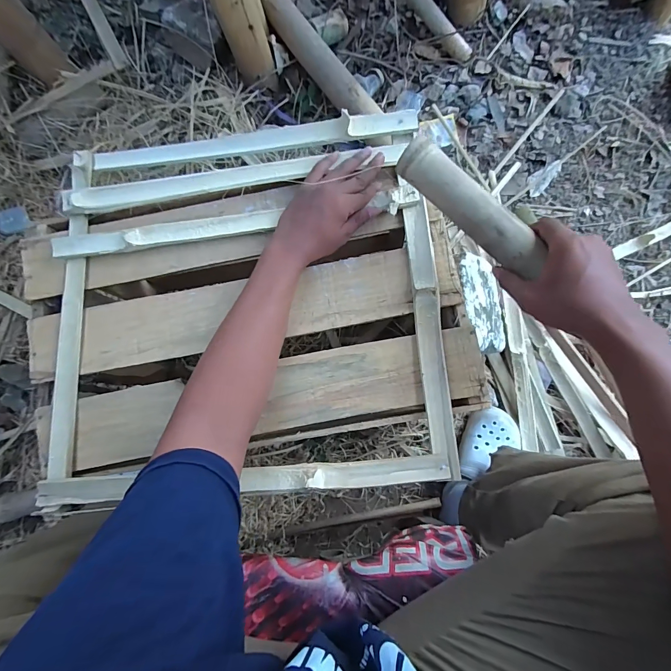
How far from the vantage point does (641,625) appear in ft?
0.904

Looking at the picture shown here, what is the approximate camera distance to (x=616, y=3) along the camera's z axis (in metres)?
0.897

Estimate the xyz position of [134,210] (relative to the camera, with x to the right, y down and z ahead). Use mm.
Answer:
(-275, -171, 485)

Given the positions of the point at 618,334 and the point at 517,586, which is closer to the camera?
the point at 618,334

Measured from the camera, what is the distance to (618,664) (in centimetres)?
27.9

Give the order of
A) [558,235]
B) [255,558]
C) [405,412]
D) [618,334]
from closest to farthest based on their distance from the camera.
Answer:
[618,334] → [558,235] → [405,412] → [255,558]

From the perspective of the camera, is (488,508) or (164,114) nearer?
(488,508)

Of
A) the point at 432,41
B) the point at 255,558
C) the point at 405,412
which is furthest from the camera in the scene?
the point at 432,41

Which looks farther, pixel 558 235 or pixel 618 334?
pixel 558 235

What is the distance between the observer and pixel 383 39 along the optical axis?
92.1 cm

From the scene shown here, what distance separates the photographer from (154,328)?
48.2cm

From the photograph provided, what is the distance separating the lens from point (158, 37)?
97.4cm

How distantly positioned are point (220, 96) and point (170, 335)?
28.85 inches

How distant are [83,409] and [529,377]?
78.6cm

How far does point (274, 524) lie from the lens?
2.282 feet

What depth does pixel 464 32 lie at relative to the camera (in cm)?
91.1

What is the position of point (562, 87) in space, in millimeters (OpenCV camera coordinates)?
(563, -616, 885)

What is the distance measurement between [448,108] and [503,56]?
0.194 meters

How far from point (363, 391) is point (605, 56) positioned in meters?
1.069

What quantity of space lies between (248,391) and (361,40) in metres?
0.997

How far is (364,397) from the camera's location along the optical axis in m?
0.458

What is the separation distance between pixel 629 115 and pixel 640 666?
1086 millimetres

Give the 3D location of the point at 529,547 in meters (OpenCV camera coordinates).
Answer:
(0.205, 0.224, 0.373)
